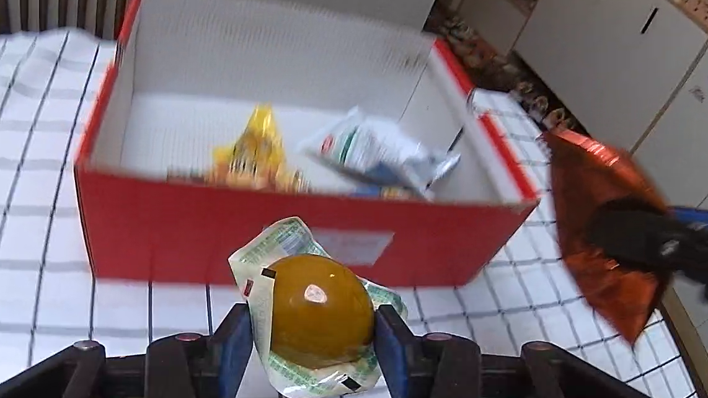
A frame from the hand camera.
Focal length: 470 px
The small orange-brown snack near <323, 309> is the target; the vertical direction the red box near <199, 60> needs to travel in the image is down.
Compared with the small orange-brown snack, the red box near <199, 60> sits to the left in the photo.
the small orange-brown snack is the destination; in depth from the camera, the red box near <199, 60> goes closer
